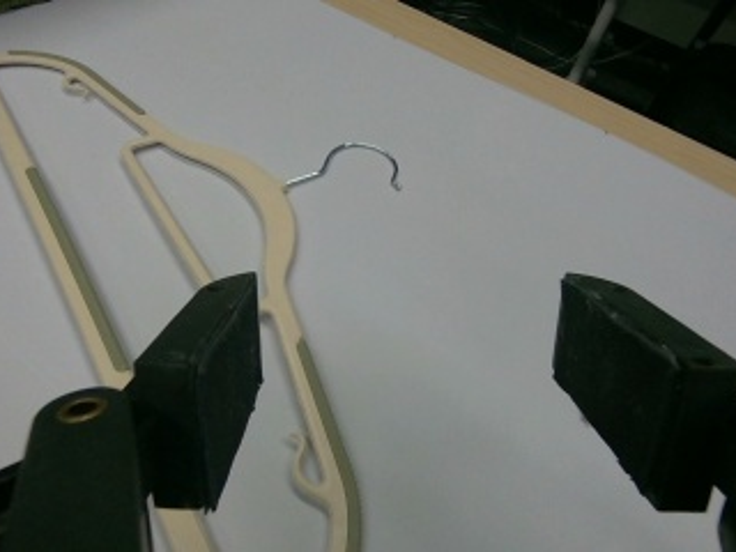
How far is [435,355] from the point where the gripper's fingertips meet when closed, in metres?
0.142

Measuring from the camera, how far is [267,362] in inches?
9.29

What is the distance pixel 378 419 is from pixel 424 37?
0.389 m

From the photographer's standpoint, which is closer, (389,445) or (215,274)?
(389,445)

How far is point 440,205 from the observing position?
0.314 metres

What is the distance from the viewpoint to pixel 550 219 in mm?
317

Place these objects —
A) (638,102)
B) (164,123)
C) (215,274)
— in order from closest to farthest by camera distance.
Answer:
(215,274), (164,123), (638,102)

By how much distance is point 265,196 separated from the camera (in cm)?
29.7

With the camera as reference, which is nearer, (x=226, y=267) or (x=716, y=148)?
(x=226, y=267)

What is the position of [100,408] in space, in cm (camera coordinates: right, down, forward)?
(-3.6, 1.8, 6.6)

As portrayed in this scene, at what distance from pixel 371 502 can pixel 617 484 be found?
0.109m

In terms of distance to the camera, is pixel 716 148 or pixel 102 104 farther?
pixel 716 148

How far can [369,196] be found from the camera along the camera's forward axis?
31.2 cm

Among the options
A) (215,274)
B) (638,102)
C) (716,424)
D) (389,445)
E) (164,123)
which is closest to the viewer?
(716,424)

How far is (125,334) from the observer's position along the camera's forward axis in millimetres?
235

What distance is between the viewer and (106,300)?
0.245 m

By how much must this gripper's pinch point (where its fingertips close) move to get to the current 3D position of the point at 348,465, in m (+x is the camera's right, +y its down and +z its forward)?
(-0.016, 0.071, 0.097)

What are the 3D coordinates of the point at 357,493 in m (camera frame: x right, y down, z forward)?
(-0.004, 0.090, 0.205)

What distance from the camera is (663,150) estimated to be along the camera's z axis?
409 millimetres

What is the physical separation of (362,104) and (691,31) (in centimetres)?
137.0

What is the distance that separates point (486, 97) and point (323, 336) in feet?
0.838

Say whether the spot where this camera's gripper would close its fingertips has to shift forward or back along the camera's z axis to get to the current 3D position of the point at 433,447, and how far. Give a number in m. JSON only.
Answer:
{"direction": "forward", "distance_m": 0.108}

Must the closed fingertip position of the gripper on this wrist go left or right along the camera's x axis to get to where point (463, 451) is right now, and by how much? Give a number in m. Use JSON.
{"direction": "right", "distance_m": 0.034}

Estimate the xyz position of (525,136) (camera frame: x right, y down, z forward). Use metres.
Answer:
(0.116, -0.103, 0.369)

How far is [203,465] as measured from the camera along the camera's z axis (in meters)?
0.071

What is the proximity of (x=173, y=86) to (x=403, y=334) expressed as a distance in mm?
252

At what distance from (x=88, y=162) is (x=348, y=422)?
0.736 ft
